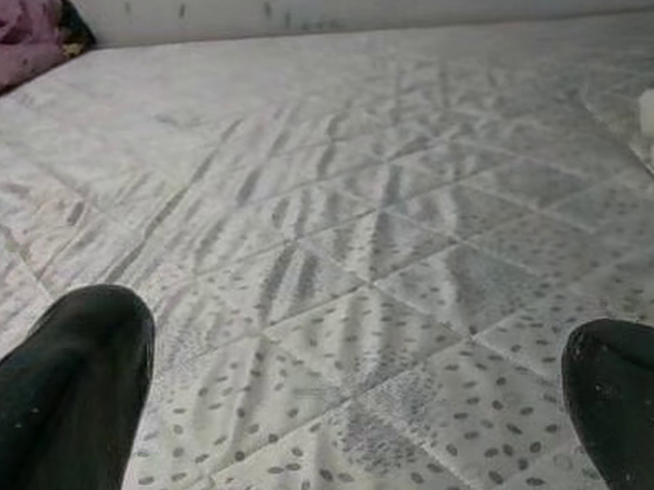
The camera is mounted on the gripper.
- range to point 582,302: 46.5 cm
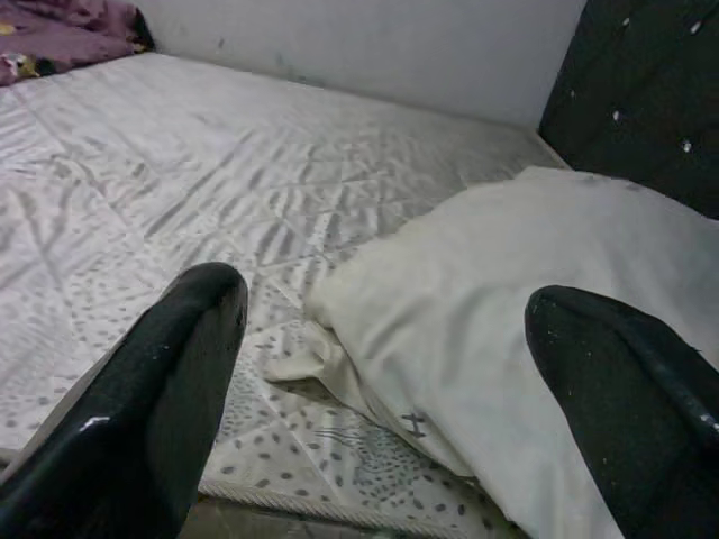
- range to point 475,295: 34.1 cm
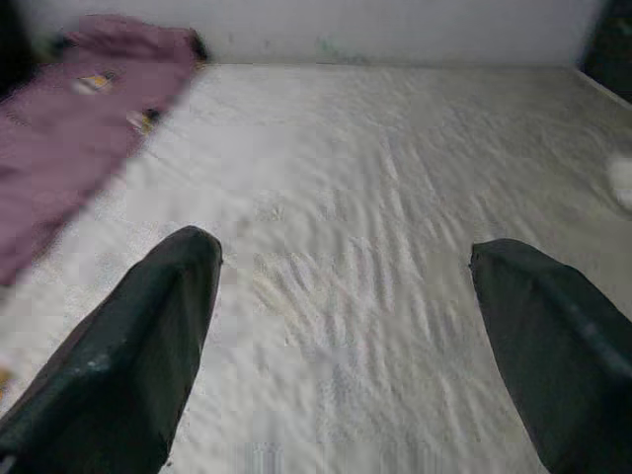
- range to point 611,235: 69.1 cm
